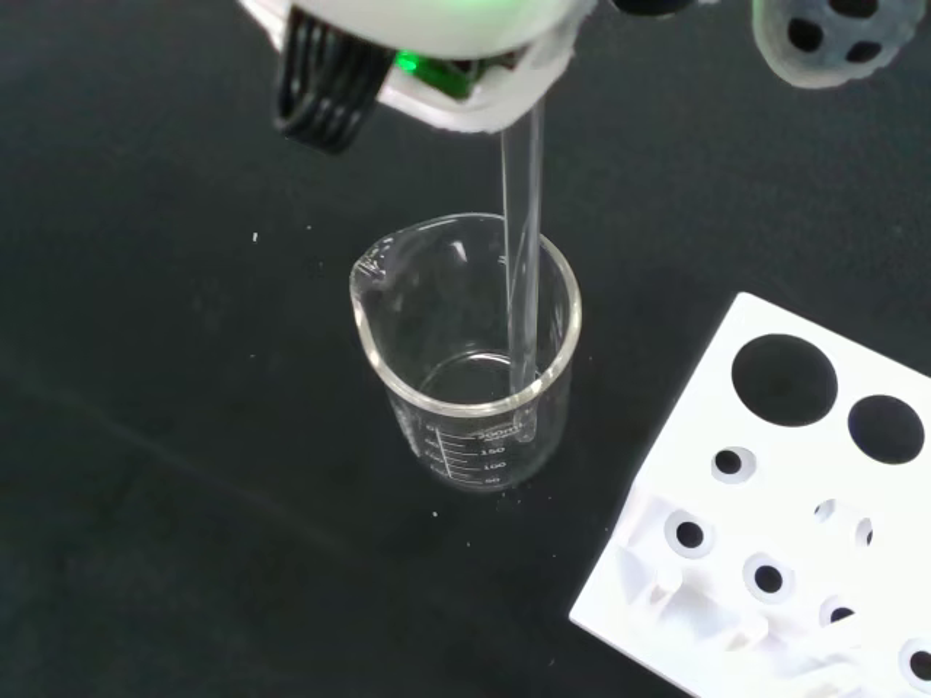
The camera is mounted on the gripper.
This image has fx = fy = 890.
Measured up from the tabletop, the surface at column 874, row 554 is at 8cm.
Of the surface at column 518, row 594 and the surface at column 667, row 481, the surface at column 518, row 594 is lower.
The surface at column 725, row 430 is 8cm above the tabletop.
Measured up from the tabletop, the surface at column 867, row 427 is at 7cm.
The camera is 33cm above the tabletop.
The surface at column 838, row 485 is 8cm above the tabletop.
